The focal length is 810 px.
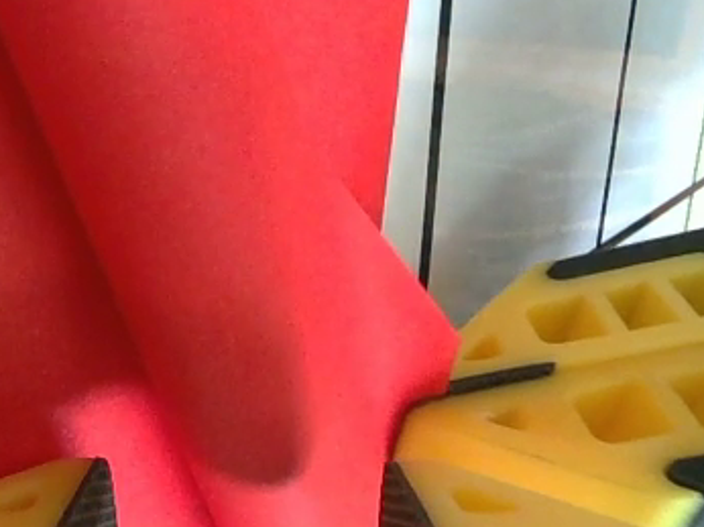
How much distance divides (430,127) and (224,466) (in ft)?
0.245

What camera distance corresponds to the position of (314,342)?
0.320 feet

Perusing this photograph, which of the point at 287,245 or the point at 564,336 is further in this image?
the point at 564,336

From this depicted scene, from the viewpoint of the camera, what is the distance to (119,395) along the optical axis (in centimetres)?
9.6

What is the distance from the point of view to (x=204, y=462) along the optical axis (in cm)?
9.4

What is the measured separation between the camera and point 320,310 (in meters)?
0.097

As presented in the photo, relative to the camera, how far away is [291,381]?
3.66 inches

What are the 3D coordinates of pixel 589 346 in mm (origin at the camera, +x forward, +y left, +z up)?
(131, -36, -12)

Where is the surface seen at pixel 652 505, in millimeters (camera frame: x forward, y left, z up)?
(109, -37, -30)

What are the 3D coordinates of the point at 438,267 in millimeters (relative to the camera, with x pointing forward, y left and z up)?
(160, -16, -1)

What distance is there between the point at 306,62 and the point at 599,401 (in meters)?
0.065

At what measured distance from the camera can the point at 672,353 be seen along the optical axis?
0.421 ft

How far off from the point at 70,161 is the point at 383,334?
53 mm

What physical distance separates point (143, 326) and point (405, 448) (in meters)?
0.054

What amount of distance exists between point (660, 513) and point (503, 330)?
3.6 centimetres

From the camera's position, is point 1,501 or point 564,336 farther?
point 564,336

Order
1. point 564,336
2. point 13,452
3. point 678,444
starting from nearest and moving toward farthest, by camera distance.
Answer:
point 13,452, point 678,444, point 564,336

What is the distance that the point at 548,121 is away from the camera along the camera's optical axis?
0.615 feet

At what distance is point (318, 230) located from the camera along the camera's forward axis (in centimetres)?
9.2

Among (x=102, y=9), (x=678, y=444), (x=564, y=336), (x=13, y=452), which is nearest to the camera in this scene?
(x=102, y=9)

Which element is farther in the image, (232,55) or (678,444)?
(678,444)

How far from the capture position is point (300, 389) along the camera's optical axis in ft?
0.310
